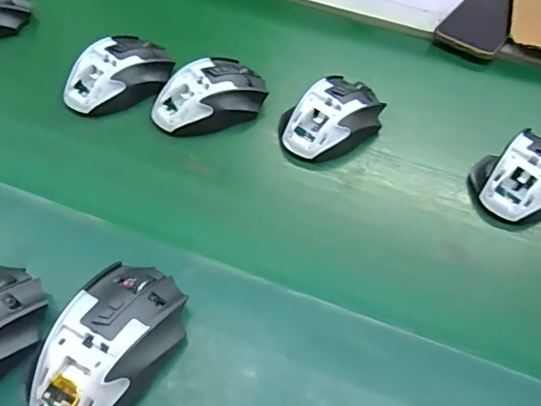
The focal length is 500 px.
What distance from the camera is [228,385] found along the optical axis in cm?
33.0

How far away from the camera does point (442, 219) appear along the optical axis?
1.409ft

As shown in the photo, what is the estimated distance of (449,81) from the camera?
73.5cm

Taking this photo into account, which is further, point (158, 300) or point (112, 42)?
point (112, 42)

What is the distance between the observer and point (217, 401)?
324 mm

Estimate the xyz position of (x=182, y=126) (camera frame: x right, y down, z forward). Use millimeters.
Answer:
(-84, -73, 474)

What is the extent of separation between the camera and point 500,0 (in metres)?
0.681

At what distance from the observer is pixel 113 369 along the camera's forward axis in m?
0.299

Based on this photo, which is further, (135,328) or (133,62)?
(133,62)

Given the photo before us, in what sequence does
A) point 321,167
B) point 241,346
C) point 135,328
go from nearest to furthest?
point 135,328, point 241,346, point 321,167

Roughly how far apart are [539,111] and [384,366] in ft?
1.685

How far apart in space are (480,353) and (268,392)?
0.217 m

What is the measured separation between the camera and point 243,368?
13.30 inches

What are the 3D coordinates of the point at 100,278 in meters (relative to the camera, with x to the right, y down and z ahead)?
(-0.116, 0.051, 0.339)

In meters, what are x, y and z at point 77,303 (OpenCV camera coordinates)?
(-0.123, 0.064, 0.319)

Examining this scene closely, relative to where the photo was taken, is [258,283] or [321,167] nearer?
[258,283]

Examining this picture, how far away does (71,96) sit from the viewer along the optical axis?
48.4cm

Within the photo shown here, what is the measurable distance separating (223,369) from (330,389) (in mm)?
72

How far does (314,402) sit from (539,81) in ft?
1.855

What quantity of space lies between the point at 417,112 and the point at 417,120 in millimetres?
12

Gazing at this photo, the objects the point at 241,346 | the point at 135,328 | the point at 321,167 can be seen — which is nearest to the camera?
the point at 135,328

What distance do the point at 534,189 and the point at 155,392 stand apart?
352mm

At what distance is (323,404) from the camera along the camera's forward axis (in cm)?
32.7
